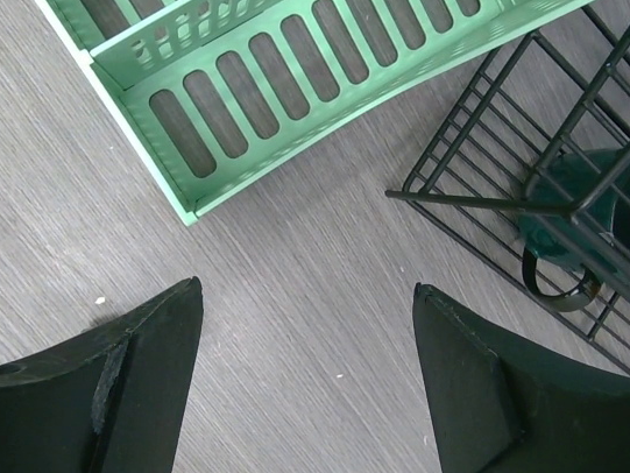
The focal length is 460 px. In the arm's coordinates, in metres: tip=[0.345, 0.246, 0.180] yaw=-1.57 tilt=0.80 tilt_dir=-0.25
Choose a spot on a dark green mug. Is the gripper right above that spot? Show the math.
Dark green mug: pixel (567, 170)
Where the gripper would land: (251, 240)
Error right in the image ≈ 0.203 m
Error up in the image ≈ 0.049 m
Image right, in the arm's axes = (cos(yaw), sin(yaw)) = (cos(-1.57), sin(-1.57)) = (0.001, -1.000)
Image up, in the arm's axes = (-sin(yaw), cos(yaw)) = (1.000, 0.001)
Move = error right × image right + error up × image up = 0.203 × (0.001, -1.000) + 0.049 × (1.000, 0.001) = (0.049, -0.203) m
Goal = tip + move = (0.345, 0.246) + (0.049, -0.203) = (0.394, 0.043) m
Distance to move = √(0.049² + (-0.203)²) = 0.209 m
Lined up (within 0.02 m)? 0.209 ≥ 0.02, so no
